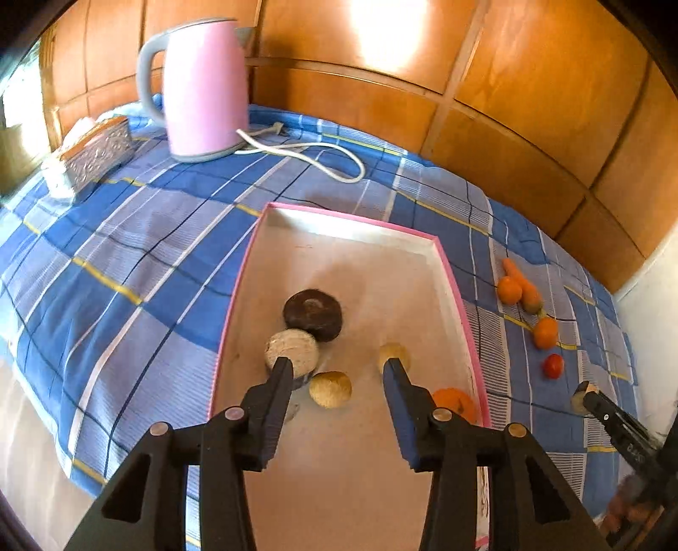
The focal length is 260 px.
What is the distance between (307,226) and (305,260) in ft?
0.13

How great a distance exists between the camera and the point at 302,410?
16.2cm

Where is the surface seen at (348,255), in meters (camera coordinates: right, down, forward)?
(0.011, -0.039, 0.256)

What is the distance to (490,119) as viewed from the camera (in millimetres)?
335

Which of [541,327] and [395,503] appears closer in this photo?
[395,503]

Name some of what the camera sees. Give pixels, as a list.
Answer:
- tissue box (95, 153)

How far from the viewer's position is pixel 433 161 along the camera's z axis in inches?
17.49

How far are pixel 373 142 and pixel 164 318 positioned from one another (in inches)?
17.74

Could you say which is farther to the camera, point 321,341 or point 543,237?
point 543,237

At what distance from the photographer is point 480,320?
0.25 meters

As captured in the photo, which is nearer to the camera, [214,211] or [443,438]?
[443,438]

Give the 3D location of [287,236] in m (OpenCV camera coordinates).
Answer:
(-0.049, -0.059, 0.253)

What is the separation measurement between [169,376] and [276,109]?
1.641 feet

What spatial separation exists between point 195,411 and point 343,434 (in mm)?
103

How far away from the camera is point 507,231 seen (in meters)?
0.37

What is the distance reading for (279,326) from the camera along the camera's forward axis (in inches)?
7.70

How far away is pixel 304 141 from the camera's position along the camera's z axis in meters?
0.42

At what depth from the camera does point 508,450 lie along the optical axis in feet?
0.18
